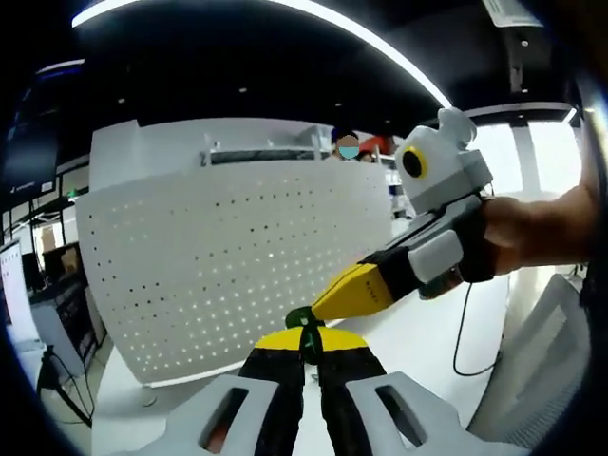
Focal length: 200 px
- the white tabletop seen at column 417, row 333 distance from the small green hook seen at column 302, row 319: 35.1 centimetres
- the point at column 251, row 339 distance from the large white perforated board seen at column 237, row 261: 15.6 centimetres
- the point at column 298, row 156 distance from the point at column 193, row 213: 283.8 centimetres
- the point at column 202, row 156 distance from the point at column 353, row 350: 288.1 centimetres
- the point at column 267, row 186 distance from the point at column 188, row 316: 26.4 centimetres
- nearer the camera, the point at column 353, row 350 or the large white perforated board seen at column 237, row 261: the point at column 353, row 350
